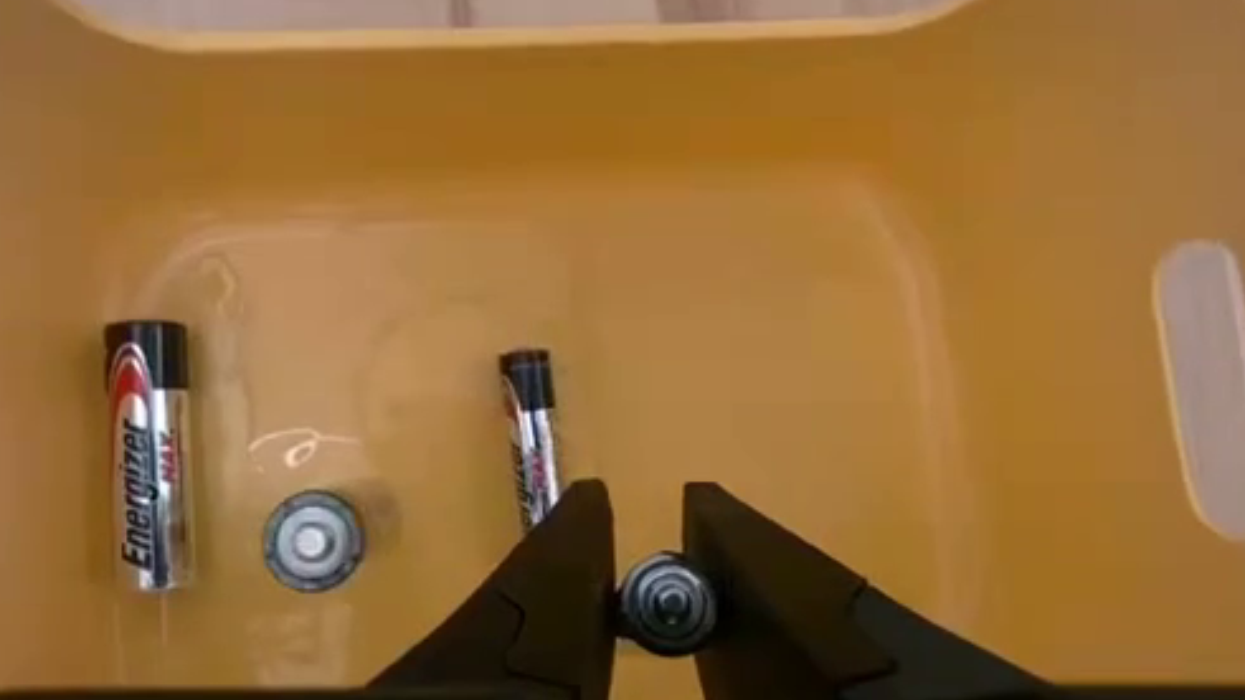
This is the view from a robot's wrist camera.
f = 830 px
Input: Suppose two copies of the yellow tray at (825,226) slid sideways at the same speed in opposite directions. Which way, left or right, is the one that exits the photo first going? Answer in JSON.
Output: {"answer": "right"}
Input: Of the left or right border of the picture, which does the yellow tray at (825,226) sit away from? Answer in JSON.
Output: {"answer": "left"}
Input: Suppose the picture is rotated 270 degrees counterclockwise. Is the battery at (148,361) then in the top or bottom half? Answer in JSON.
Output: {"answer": "top"}
